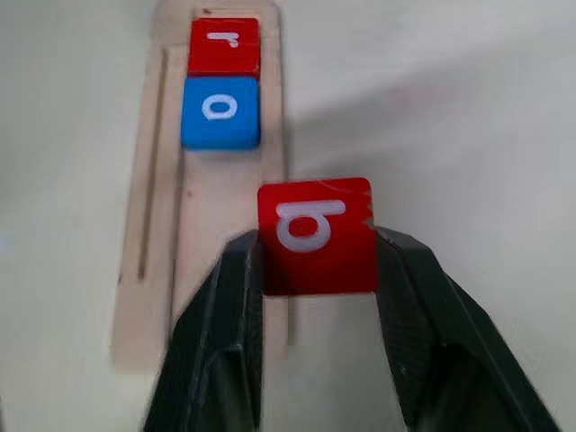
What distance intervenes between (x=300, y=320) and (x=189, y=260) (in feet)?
0.168

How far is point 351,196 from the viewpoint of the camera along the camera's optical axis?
0.315 feet

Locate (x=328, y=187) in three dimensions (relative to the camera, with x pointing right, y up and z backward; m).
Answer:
(0.012, 0.008, -0.097)

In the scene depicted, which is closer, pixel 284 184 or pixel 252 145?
pixel 284 184

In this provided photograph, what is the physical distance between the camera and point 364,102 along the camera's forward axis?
0.171 m

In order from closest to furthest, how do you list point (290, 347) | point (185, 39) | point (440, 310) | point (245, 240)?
point (440, 310)
point (245, 240)
point (290, 347)
point (185, 39)

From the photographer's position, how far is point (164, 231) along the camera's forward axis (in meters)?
0.150

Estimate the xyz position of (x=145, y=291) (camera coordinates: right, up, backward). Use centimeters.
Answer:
(-5.6, -3.0, -14.3)

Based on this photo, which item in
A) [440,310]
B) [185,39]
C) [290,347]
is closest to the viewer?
[440,310]

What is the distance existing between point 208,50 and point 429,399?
0.501ft

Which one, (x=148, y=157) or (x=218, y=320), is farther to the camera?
(x=148, y=157)

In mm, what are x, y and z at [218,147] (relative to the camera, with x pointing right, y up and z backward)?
(-27, 28, -147)

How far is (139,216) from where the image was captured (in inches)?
6.00

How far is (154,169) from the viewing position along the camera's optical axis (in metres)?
0.158

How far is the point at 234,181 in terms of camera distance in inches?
6.09

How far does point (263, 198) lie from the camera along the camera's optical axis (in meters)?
0.098

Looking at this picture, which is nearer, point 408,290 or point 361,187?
point 408,290

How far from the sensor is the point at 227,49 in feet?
0.513

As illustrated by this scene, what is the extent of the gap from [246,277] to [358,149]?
10.7 cm

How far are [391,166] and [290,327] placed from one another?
0.083 metres

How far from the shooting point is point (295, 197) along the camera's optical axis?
9.7cm

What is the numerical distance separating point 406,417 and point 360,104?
0.136 metres

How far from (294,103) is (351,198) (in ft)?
0.288
